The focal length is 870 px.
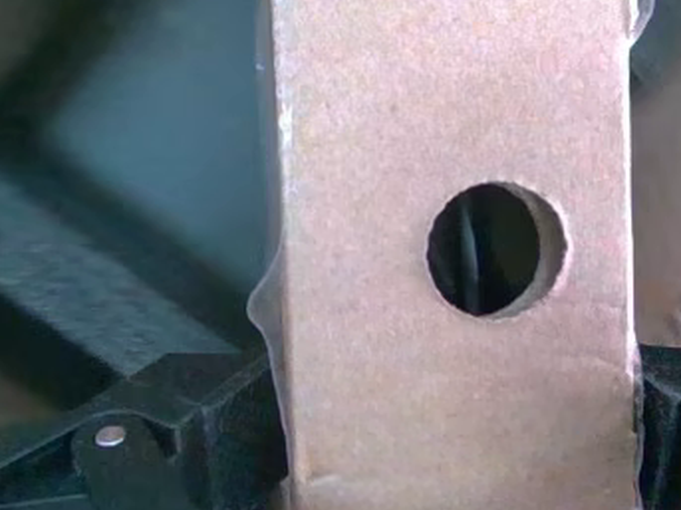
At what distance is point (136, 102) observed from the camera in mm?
482

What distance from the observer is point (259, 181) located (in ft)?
1.618

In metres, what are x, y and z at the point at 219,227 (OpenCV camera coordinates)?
(-0.067, -0.015, 0.495)

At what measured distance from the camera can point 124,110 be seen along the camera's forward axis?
0.482m

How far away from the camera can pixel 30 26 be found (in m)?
0.469

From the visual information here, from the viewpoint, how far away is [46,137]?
481 mm

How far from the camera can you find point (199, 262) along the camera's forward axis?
493 mm

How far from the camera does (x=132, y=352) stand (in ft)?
1.324

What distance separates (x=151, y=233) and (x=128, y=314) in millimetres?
94

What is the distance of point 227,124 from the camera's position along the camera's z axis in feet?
1.596

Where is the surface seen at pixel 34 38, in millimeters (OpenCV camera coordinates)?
(-162, -115, 476)

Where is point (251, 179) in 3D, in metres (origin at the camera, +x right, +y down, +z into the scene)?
(-0.049, -0.042, 0.492)

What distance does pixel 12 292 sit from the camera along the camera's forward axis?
1.294 feet
